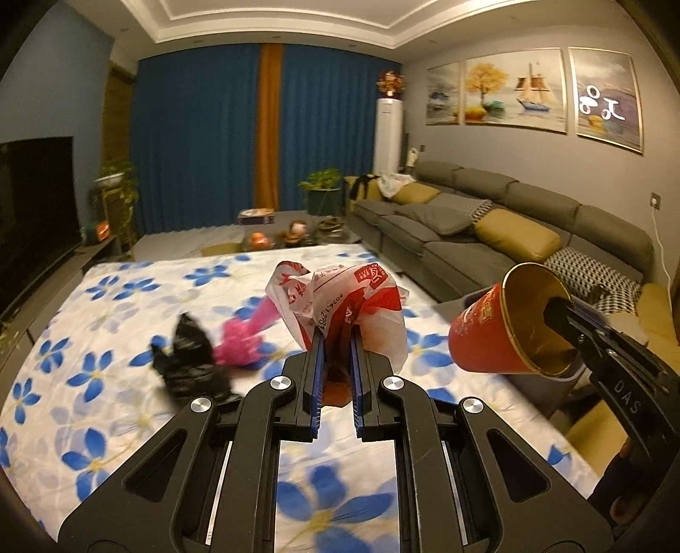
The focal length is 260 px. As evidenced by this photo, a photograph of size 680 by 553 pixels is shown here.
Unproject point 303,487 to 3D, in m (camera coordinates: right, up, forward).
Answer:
(-0.029, -0.187, 0.165)

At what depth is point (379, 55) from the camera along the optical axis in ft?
8.69

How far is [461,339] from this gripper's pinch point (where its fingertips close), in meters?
0.09

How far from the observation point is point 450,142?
7.978 ft

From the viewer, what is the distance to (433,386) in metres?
0.28

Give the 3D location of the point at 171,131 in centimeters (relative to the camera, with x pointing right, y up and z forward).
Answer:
(-200.8, 169.2, 232.2)

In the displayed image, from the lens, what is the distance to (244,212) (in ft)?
5.94

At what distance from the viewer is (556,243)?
119.0cm

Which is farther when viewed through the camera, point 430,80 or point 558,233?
point 430,80

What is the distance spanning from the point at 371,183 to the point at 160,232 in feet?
8.92

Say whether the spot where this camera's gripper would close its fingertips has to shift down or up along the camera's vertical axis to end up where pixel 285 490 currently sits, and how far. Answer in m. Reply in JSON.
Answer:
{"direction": "down", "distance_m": 0.154}

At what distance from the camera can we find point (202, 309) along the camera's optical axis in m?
0.40

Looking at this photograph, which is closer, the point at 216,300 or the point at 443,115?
the point at 216,300

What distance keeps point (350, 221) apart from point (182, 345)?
2729 mm

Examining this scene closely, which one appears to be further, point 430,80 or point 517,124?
point 430,80

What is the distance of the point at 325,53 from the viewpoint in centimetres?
251.6

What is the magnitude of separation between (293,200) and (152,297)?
300.7cm

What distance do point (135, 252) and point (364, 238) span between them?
8.330 ft

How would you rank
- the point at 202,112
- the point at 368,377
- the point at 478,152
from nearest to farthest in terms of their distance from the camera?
the point at 368,377
the point at 478,152
the point at 202,112

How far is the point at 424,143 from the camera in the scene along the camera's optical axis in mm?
2868

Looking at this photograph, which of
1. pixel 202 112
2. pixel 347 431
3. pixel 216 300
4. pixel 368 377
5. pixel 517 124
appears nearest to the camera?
pixel 368 377

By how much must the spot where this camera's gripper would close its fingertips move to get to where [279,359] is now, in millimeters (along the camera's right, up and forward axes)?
(-73, -79, 183)

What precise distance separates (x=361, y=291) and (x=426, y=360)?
267 mm

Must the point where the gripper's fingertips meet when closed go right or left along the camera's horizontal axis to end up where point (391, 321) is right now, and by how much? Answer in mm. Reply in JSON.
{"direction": "right", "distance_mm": 23}

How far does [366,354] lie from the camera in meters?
0.09

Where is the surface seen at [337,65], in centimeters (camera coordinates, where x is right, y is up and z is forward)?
(1.1, 271.3, 263.7)

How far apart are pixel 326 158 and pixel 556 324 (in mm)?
3421
